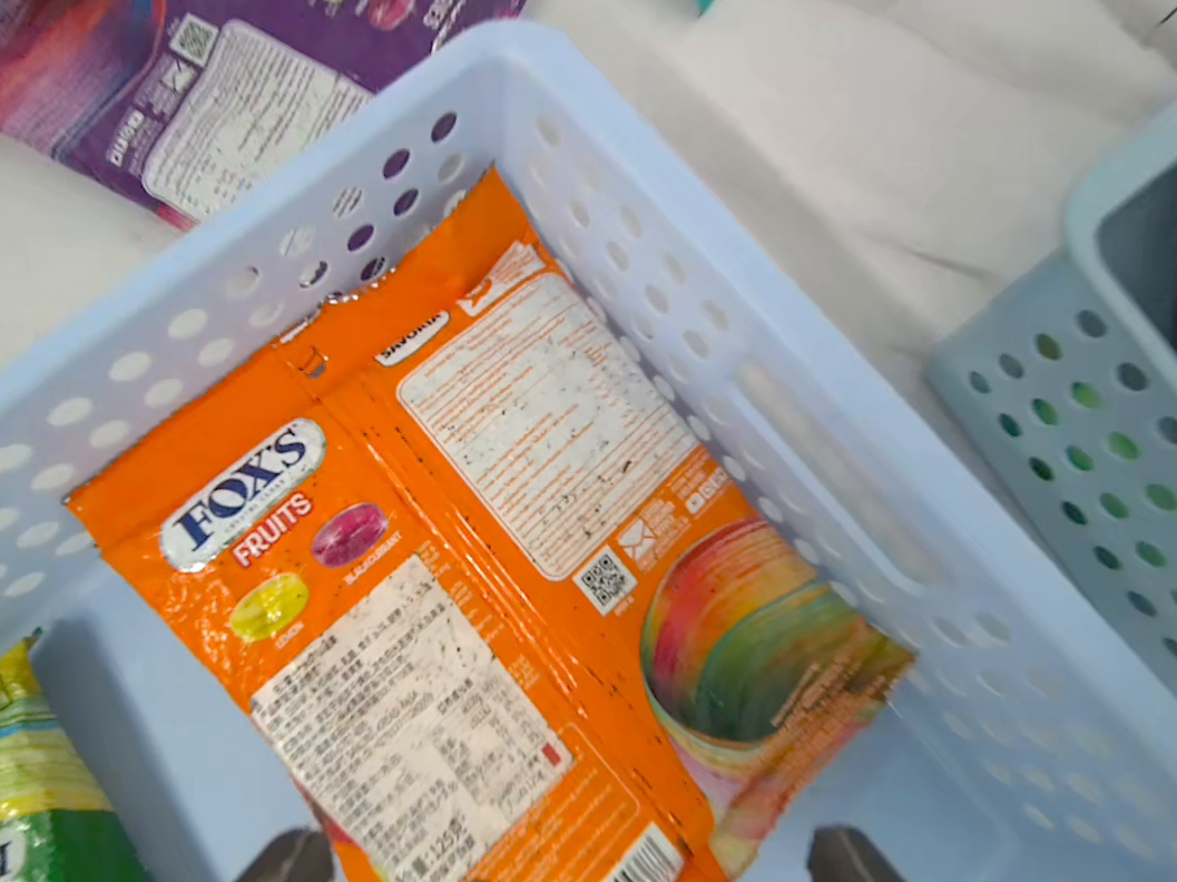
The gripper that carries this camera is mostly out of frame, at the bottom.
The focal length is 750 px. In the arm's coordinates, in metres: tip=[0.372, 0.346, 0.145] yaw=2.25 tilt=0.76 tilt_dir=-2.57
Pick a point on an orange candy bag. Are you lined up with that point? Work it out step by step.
Orange candy bag: at (551, 672)
Going straight down, the gripper lands at: (539, 784)
Offset right in the picture ≈ 0.003 m
Offset up in the picture ≈ 0.023 m
Picture right, in the arm's axes = (cos(yaw), sin(yaw)) = (cos(2.25), sin(2.25)) = (-0.628, 0.778)
Picture up, in the arm's axes = (-sin(yaw), cos(yaw)) = (-0.778, -0.628)
Move = offset right × picture right + offset up × picture up = 0.003 × (-0.628, 0.778) + 0.023 × (-0.778, -0.628) = (-0.020, -0.012) m
Goal = tip + move = (0.372, 0.346) + (-0.020, -0.012) = (0.352, 0.334) m
Length of the move = √((-0.020)² + (-0.012)²) = 0.023 m
Lined up (within 0.02 m)? 0.023 ≥ 0.02, so no
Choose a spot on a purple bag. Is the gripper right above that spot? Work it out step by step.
Purple bag: at (203, 3)
Going straight down, the gripper lands at: (539, 784)
Offset right in the picture ≈ -0.111 m
Offset up in the picture ≈ 0.216 m
Picture right, in the arm's axes = (cos(yaw), sin(yaw)) = (cos(2.25), sin(2.25)) = (-0.628, 0.778)
Picture up, in the arm's axes = (-sin(yaw), cos(yaw)) = (-0.778, -0.628)
Move = offset right × picture right + offset up × picture up = -0.111 × (-0.628, 0.778) + 0.216 × (-0.778, -0.628) = (-0.098, -0.222) m
Goal = tip + move = (0.372, 0.346) + (-0.098, -0.222) = (0.274, 0.124) m
Length of the move = √((-0.098)² + (-0.222)²) = 0.243 m
Lined up (within 0.02 m)? 0.243 ≥ 0.02, so no
